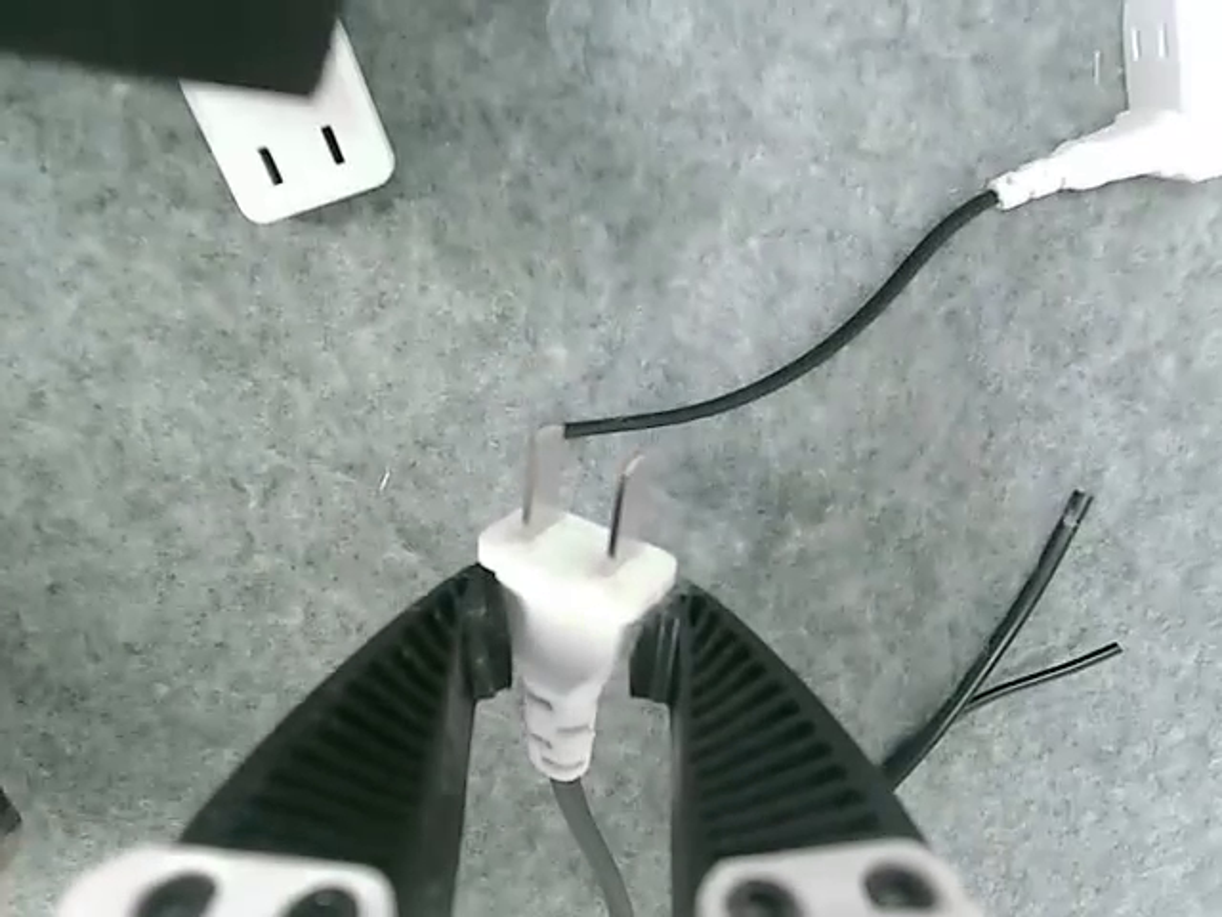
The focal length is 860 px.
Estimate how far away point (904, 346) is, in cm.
22.5
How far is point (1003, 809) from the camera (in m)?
0.297
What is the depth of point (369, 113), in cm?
16.1
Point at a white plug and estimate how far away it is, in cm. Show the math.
Pixel: (291, 153)
Opposite edges: (217, 159), (370, 101)
Apparent size = √((370 - 217)² + (159 - 101)²) = 164 px
Physical size ≈ 3.0 cm
Depth = focal length · physical size / apparent size = 860 · 3.0 / 164 = 15.7 cm
